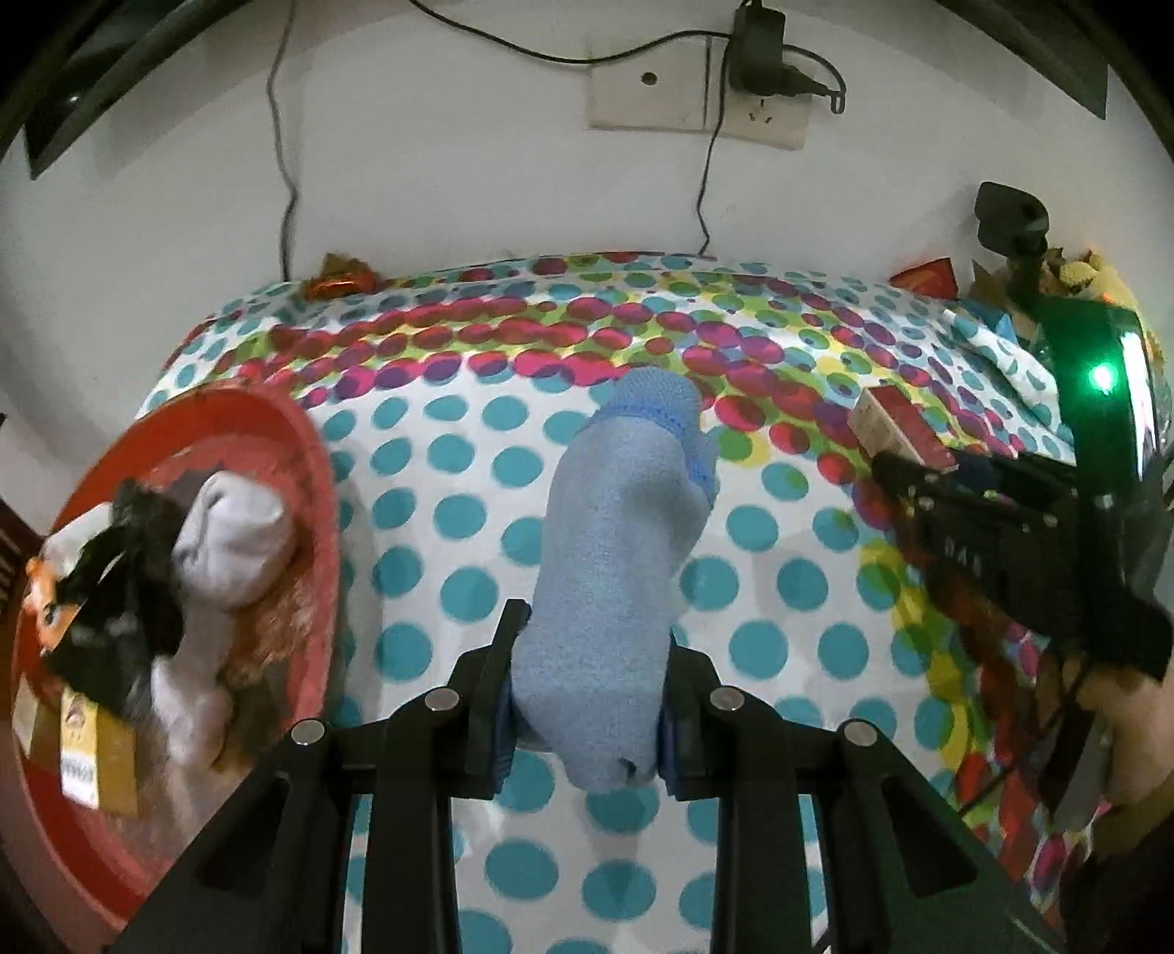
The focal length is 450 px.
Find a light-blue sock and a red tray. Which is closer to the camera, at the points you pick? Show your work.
Light-blue sock: at (633, 485), depth: about 8.6 cm
Red tray: at (250, 428), depth: about 22.2 cm
Compare the depths: 8.6 < 22.2
Closer: light-blue sock
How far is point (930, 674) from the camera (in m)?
0.140
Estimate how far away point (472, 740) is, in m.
0.067
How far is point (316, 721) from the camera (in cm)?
6.5
